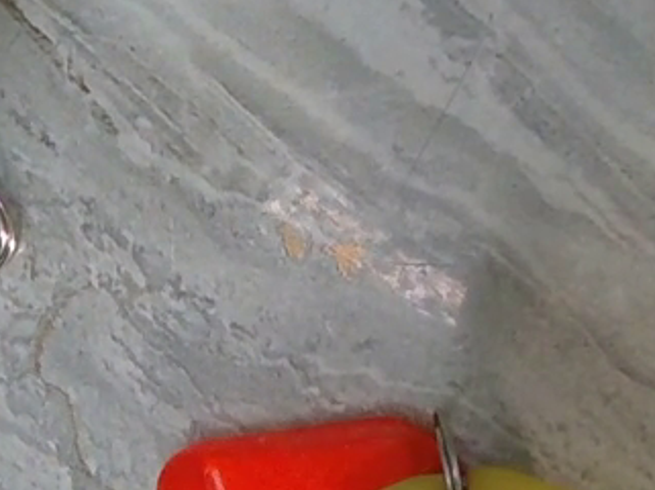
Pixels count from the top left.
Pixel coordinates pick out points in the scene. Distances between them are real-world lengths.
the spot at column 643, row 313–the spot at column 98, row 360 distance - 3.1in.
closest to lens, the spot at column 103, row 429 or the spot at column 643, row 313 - The spot at column 643, row 313.
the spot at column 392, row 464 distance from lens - 3.9in.
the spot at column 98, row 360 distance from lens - 4.9in.
